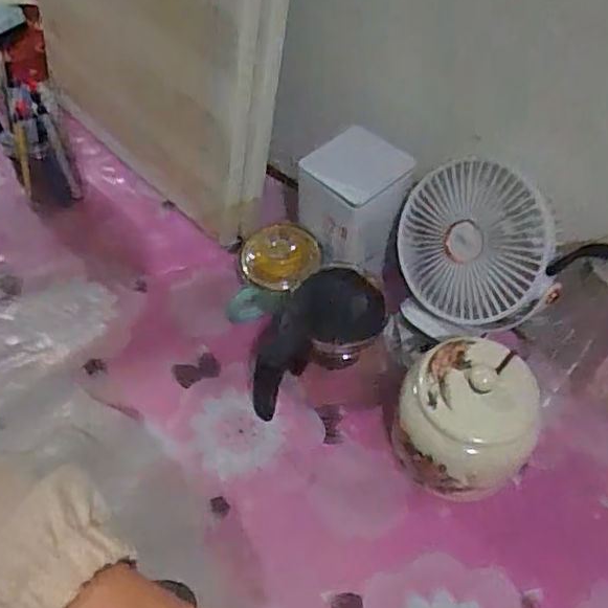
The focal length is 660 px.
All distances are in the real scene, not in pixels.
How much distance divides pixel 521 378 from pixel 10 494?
40.0cm

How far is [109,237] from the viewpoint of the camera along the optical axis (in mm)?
762

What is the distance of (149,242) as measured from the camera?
75.7 cm

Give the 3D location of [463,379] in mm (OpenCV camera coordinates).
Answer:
(131, 62, 546)

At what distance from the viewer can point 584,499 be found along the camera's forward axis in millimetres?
603

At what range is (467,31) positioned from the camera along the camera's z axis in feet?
2.189

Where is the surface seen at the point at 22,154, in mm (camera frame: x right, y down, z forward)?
(-307, -163, 707)

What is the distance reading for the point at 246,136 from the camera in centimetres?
73.5

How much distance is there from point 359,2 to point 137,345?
1.352 ft

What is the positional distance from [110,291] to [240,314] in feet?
0.509

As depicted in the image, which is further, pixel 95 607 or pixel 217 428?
pixel 217 428

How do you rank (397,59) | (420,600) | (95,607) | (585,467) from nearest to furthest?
1. (95,607)
2. (420,600)
3. (585,467)
4. (397,59)

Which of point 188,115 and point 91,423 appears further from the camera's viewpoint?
point 188,115

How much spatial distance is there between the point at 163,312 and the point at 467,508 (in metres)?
0.361

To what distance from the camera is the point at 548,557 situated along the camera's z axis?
1.878 ft

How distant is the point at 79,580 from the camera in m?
0.296

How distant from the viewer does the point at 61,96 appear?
0.832 metres

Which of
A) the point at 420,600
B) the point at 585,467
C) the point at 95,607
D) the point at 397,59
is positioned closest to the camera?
the point at 95,607

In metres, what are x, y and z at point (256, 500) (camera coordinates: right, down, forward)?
(-0.043, 0.178, 0.596)

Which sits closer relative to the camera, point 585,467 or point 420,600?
point 420,600

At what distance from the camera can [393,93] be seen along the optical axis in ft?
2.400

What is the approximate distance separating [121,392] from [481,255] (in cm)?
37.2

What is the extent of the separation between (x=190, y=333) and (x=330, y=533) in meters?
0.246
